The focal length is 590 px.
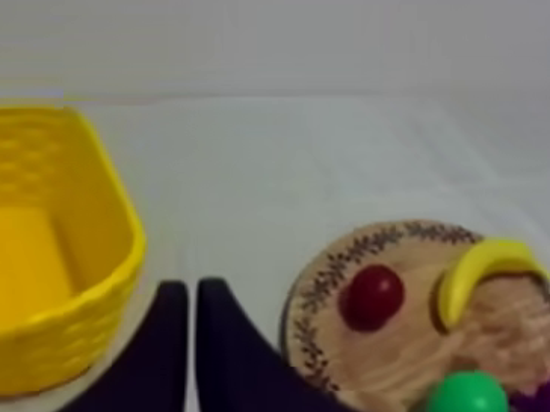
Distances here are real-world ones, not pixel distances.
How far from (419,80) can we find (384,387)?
506 mm

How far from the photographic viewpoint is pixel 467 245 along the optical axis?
2.013 feet

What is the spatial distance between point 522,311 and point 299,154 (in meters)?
0.311

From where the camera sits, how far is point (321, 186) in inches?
25.73

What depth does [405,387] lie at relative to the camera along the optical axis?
47.6 centimetres

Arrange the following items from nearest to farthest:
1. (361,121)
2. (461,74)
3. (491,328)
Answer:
(491,328), (361,121), (461,74)

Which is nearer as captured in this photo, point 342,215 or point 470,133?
point 342,215

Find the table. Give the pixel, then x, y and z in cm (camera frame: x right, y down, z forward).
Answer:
(358,150), at (10.4, -6.8, 71.5)

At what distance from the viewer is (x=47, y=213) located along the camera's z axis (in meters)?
0.524

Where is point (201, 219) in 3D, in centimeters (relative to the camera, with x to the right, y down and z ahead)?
(-7.4, 1.4, 58.5)

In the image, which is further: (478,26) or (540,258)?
(478,26)

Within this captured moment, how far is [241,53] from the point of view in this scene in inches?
27.99

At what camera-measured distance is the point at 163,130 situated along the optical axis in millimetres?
678

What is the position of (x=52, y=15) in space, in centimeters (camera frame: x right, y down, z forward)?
(-24.4, -21.5, 59.5)

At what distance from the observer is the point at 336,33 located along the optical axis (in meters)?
0.737

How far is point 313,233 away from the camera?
1.957ft

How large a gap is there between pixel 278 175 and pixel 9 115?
0.995 ft

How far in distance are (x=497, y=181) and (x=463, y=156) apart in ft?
0.194
